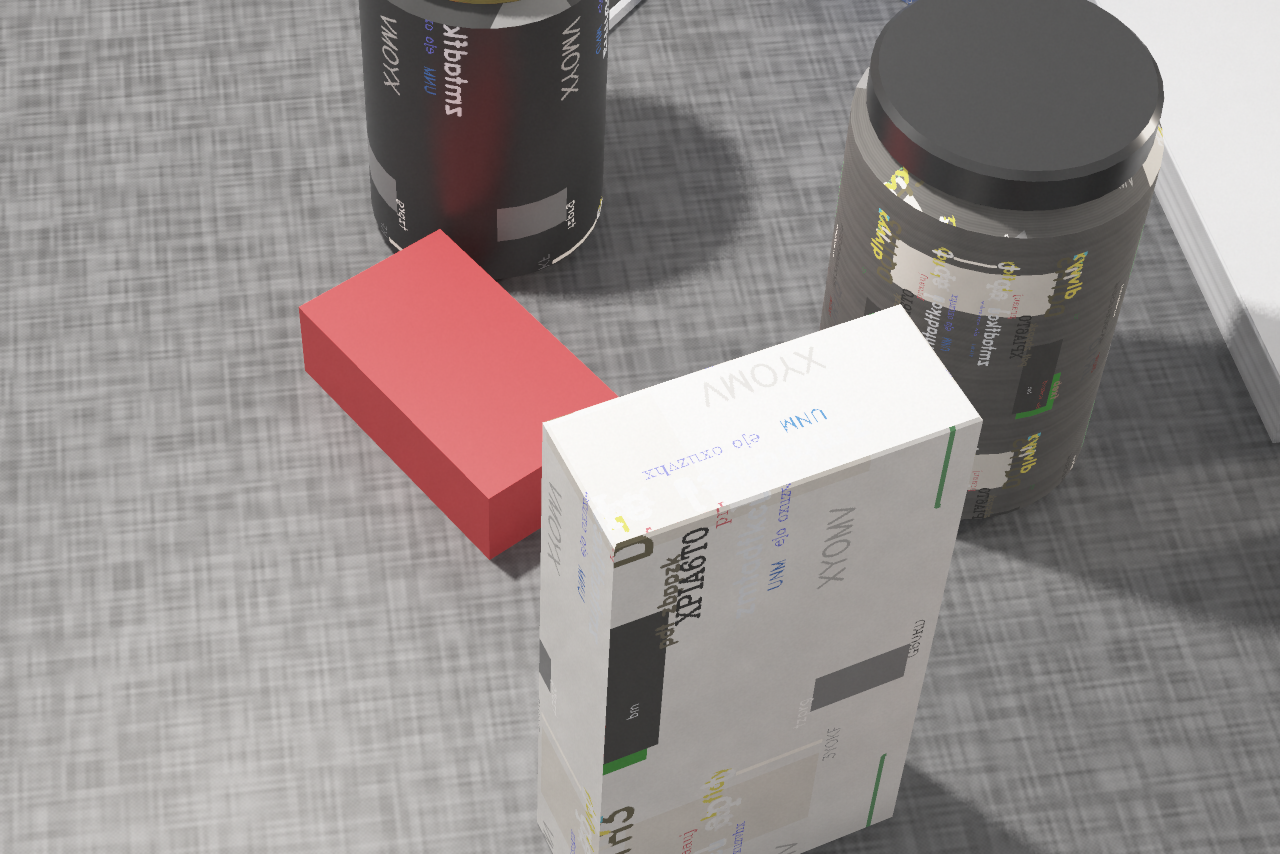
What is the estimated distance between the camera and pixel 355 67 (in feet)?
2.923

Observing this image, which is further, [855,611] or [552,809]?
[552,809]

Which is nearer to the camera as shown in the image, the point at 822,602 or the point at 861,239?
the point at 822,602

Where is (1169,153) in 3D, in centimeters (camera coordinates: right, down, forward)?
(18.2, -9.4, 84.8)

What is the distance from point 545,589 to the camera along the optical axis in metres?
0.604

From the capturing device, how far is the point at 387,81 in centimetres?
76.9

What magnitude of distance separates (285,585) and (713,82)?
26.4cm

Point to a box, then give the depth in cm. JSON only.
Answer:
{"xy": [746, 594], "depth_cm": 57.5}

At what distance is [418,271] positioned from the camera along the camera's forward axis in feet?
2.581

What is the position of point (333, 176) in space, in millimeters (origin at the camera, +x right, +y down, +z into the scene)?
(-106, -87, 855)

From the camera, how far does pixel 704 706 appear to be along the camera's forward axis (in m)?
0.606

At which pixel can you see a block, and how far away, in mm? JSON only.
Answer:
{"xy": [449, 382], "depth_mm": 758}

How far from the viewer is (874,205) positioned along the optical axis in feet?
2.253

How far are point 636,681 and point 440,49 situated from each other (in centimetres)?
24.4

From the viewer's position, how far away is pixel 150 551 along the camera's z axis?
75.0cm

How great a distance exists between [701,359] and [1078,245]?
0.170 m

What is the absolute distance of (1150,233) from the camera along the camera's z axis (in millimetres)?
853

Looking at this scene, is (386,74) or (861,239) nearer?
(861,239)

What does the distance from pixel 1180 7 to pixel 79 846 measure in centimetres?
49.0
